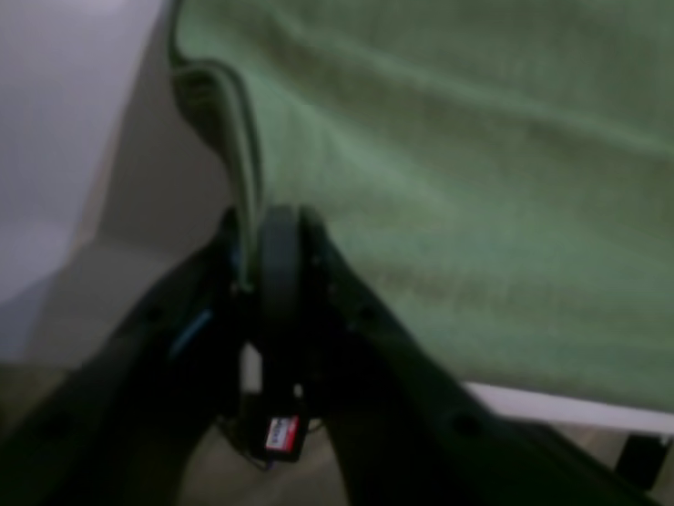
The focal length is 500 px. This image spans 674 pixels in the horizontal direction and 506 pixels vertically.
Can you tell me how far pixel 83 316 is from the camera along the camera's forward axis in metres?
0.144

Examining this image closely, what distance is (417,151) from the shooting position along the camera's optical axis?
0.160m

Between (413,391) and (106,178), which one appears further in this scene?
(106,178)

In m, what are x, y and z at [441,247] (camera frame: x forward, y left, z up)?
(0.165, -0.032, 0.002)

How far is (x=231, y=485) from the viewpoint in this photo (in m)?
1.078

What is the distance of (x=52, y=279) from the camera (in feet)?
0.458

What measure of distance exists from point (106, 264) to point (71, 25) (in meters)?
0.068

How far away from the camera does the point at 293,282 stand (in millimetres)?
100

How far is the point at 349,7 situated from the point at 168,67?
54 millimetres

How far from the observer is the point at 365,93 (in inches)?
5.85

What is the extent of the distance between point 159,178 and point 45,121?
0.035 meters

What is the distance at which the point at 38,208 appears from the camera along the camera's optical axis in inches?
5.29

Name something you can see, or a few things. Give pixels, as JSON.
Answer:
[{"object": "t-shirt", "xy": [539, 157]}]

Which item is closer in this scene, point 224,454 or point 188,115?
point 188,115

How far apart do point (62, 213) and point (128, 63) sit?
0.048 meters

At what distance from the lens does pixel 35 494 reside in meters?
0.048

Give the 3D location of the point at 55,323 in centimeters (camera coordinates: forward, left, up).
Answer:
(14.2, 8.7, -2.2)

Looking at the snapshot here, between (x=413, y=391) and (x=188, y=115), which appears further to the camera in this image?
(x=188, y=115)
